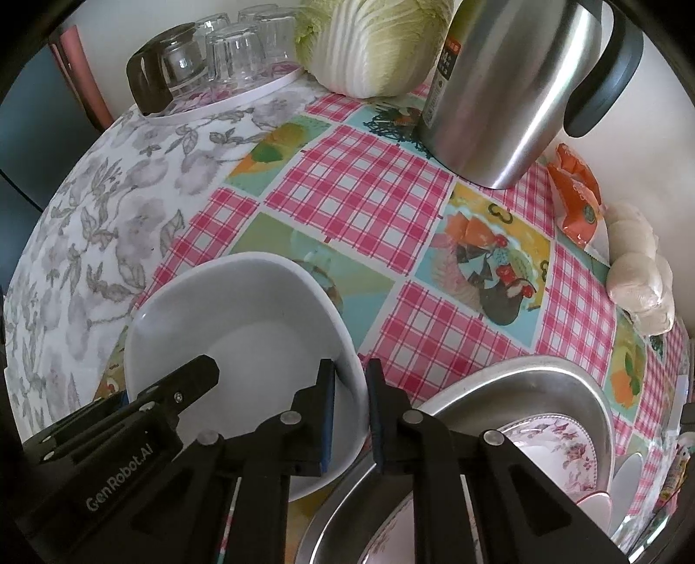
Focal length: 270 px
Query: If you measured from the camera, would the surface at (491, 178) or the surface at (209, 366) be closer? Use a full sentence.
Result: The surface at (491, 178) and the surface at (209, 366) differ in depth, and the closer of them is the surface at (209, 366).
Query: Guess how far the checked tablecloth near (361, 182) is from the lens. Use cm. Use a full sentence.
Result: By my estimate, the checked tablecloth near (361, 182) is 20.1 cm from the camera.
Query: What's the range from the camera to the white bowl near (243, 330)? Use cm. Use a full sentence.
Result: The distance between the lens and the white bowl near (243, 330) is 15.5 cm.
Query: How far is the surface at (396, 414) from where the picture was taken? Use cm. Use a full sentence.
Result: Seen from the camera, the surface at (396, 414) lies at a depth of 8.0 cm.
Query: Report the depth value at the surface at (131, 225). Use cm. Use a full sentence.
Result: Along the camera's viewing axis, the surface at (131, 225) is 18.2 cm out.
